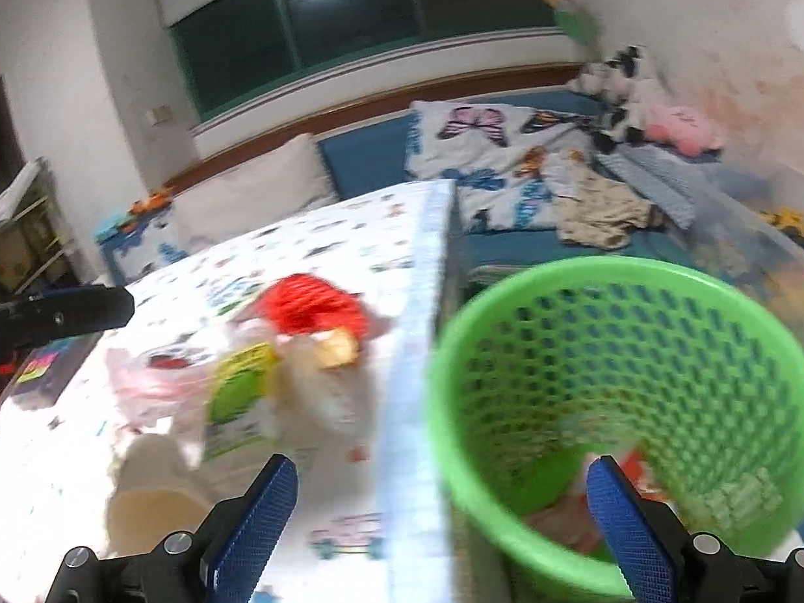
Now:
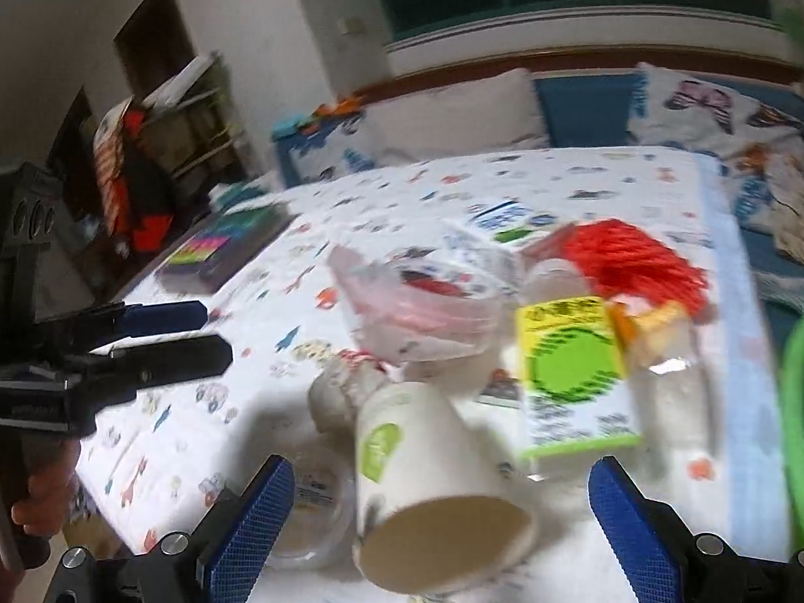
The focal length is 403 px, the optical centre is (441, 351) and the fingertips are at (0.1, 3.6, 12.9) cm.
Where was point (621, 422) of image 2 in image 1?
[250, 429]
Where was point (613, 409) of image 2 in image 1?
[249, 421]
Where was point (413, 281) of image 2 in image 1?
[157, 363]
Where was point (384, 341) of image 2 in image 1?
[133, 410]
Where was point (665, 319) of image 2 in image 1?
[332, 342]
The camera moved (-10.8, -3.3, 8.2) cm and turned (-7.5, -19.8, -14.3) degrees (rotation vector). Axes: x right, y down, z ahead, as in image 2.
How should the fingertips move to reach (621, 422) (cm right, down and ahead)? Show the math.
In image 1: (250, 429)
Lens distortion: too large to triangulate
Depth ≈ 15.1 cm
Right of the camera ≈ 7.4 cm
Down from the camera ≈ 2.9 cm
Offset = (right, down, depth) - fingertips = (7.4, 2.9, 15.1) - (0.1, 3.6, 12.9) = (7.3, -0.7, 2.2) cm
If I closed now, would that point be between the fingertips? no
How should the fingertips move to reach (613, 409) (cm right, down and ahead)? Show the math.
In image 1: (249, 421)
Lens distortion: too large to triangulate
Depth ≈ 15.7 cm
Right of the camera ≈ 7.2 cm
Down from the camera ≈ 2.5 cm
Offset = (right, down, depth) - fingertips = (7.2, 2.5, 15.7) - (0.1, 3.6, 12.9) = (7.1, -1.1, 2.8) cm
If I closed now, would that point be between the fingertips? no
